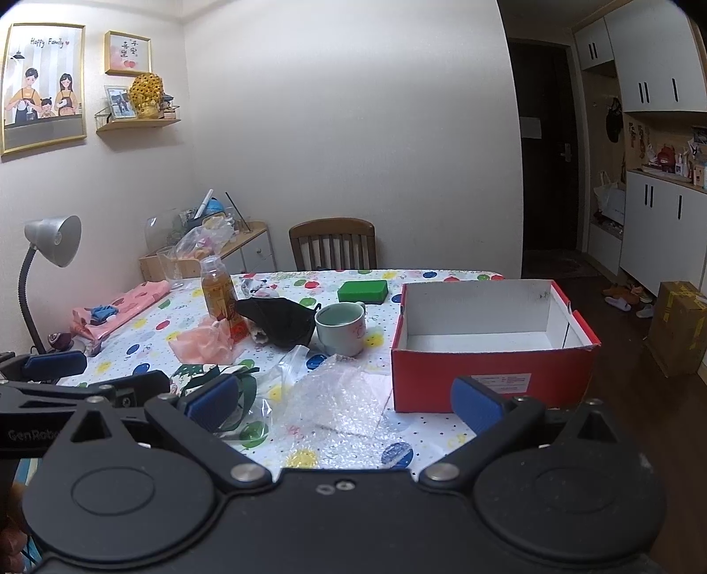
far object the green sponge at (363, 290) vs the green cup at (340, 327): green sponge
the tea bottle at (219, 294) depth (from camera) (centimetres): 60
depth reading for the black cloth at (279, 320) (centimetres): 63
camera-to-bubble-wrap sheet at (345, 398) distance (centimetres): 46
